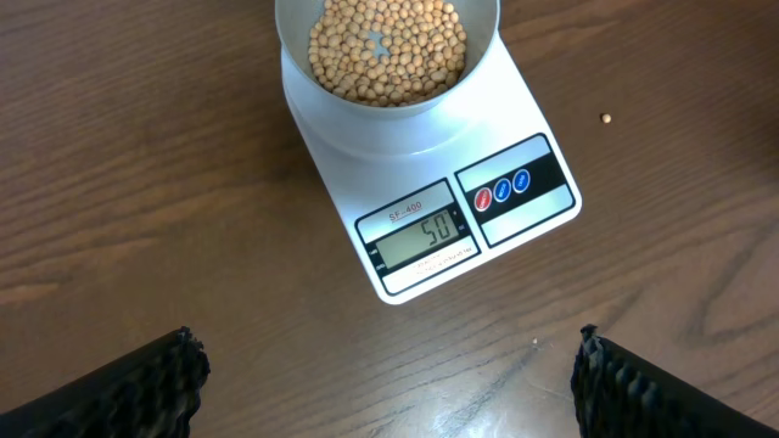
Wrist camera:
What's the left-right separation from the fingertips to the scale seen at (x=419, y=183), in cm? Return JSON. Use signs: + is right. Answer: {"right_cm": 1.7}
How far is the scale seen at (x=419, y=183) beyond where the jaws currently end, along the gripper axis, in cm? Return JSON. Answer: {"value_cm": 17.2}
